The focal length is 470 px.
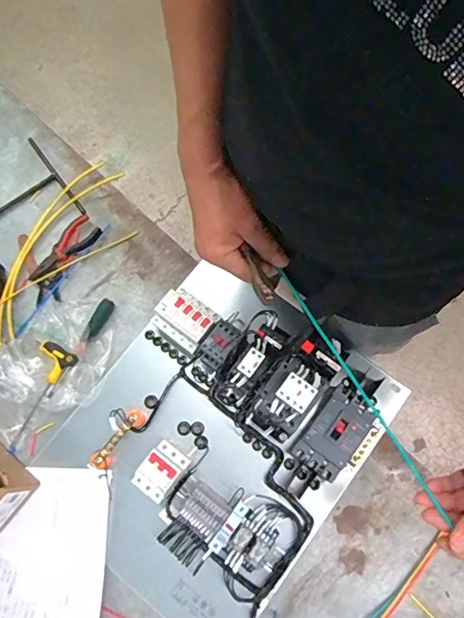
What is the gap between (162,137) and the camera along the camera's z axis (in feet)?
5.322

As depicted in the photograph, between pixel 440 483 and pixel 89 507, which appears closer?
pixel 440 483

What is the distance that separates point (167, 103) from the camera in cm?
167.8

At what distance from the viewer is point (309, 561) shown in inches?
27.89

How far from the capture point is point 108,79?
1.683m

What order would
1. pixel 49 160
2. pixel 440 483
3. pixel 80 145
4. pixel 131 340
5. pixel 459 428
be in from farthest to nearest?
pixel 80 145, pixel 459 428, pixel 49 160, pixel 131 340, pixel 440 483

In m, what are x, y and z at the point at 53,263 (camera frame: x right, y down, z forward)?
(-0.314, -0.080, 0.842)

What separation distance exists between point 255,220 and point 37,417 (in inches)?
20.84

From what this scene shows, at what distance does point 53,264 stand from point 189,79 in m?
0.508

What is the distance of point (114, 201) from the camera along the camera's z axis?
887 mm

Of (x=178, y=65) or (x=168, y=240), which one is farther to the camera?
(x=168, y=240)

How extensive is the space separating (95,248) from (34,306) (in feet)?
0.478

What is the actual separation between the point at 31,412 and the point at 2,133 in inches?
21.73

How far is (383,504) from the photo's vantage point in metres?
0.720

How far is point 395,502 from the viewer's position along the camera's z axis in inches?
28.37

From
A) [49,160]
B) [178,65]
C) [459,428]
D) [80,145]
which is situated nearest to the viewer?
[178,65]

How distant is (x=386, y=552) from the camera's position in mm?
707

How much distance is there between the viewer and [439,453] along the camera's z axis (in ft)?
4.235

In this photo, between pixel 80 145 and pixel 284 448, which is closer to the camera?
pixel 284 448

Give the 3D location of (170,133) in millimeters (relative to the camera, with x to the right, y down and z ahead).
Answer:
(-210, -606, 1633)

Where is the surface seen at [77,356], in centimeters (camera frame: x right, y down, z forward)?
(-25.5, 7.9, 78.8)

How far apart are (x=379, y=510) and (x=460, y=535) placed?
305mm

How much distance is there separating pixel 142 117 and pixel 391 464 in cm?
141.8
